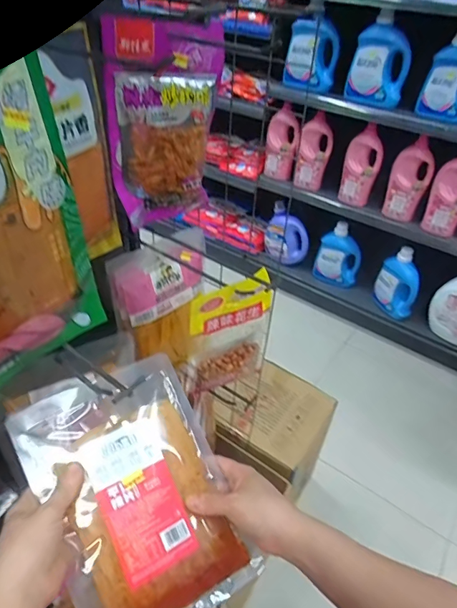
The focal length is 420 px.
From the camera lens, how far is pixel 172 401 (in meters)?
0.484

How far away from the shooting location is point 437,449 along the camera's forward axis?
5.913 ft

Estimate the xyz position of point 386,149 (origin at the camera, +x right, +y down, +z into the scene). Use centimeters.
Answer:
(59.0, -57.9, 157.5)

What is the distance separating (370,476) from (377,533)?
19.0 centimetres

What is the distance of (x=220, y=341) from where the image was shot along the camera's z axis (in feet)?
2.180

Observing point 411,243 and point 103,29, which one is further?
point 411,243

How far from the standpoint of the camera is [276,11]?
1.587 meters

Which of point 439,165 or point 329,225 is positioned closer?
point 439,165

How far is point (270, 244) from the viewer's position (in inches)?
80.33

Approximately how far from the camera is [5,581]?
319 millimetres

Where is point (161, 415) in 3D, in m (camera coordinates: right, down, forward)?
(-0.076, 0.126, 0.477)

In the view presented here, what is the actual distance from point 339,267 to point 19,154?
1726mm

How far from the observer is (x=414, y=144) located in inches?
59.33

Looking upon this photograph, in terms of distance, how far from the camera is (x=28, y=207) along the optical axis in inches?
13.32

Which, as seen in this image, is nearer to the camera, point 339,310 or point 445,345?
point 445,345

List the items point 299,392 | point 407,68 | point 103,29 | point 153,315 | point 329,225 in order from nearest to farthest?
point 103,29 → point 153,315 → point 299,392 → point 407,68 → point 329,225

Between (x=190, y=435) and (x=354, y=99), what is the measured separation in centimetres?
151.0

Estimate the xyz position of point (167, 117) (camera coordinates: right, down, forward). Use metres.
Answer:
(-0.079, -0.240, 0.542)

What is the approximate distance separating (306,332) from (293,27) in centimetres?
126.9

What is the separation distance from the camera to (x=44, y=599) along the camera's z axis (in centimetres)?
33.4

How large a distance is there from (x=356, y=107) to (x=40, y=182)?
1528mm

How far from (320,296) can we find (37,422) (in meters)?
1.719

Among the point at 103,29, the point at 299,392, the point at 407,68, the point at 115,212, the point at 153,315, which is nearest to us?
the point at 103,29
